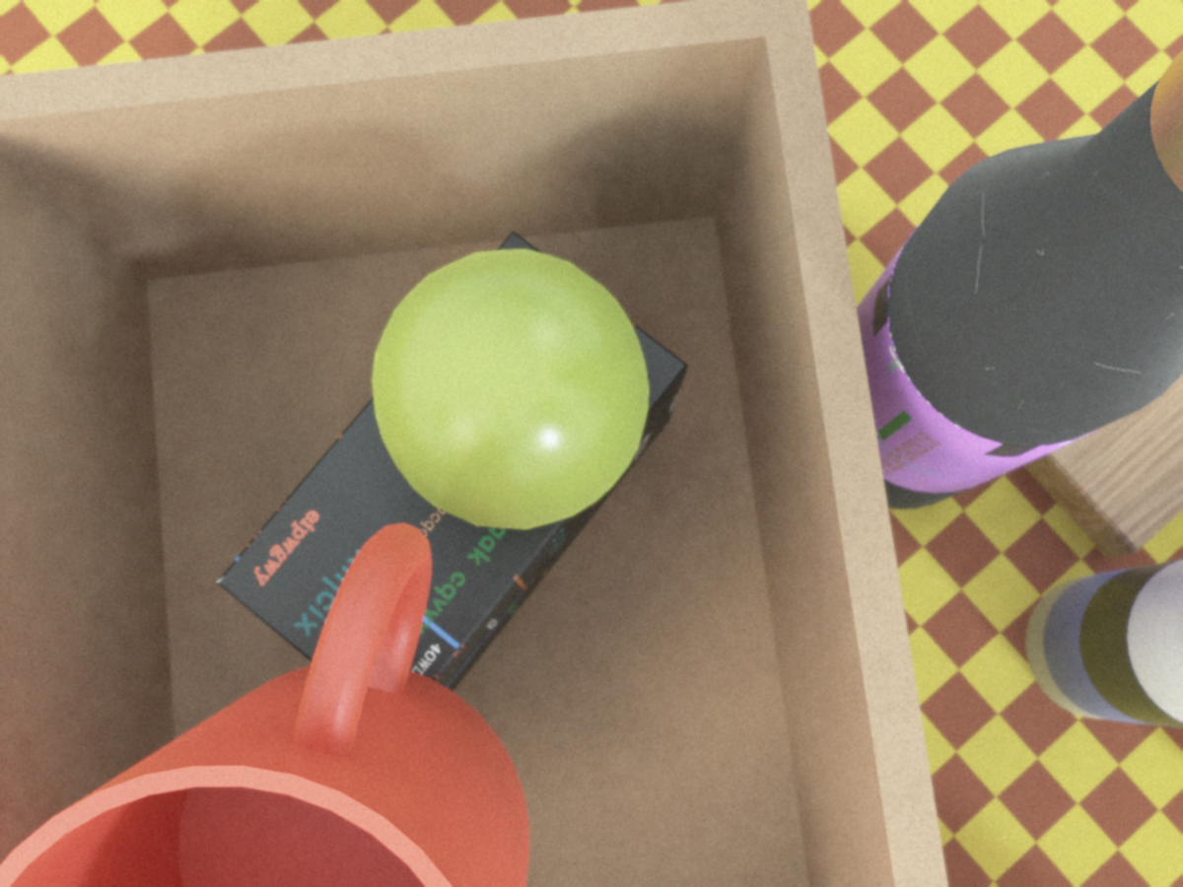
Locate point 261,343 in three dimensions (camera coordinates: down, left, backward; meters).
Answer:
(-0.031, 0.102, -0.395)

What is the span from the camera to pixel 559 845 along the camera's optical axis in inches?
14.58

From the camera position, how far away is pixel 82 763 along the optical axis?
30.6cm

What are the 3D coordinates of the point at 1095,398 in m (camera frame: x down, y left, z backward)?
(-0.009, -0.097, -0.245)

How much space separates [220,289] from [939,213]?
23.3 centimetres

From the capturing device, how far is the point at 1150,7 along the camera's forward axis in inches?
16.49

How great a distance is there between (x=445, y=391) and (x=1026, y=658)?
0.217 m

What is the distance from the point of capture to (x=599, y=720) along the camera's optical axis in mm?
376

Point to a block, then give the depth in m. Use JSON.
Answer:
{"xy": [1121, 476], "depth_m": 0.370}

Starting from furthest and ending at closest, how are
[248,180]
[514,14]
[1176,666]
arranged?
[514,14]
[248,180]
[1176,666]

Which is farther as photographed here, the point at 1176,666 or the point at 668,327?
the point at 668,327

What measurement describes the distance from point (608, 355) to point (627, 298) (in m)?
0.134

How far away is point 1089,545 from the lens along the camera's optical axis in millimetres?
389

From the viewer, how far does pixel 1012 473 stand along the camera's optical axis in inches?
15.45

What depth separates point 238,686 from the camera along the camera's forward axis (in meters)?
0.378

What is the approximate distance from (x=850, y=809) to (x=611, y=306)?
128 mm

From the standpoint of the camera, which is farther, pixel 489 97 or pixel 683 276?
pixel 683 276

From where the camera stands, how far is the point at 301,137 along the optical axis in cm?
31.1
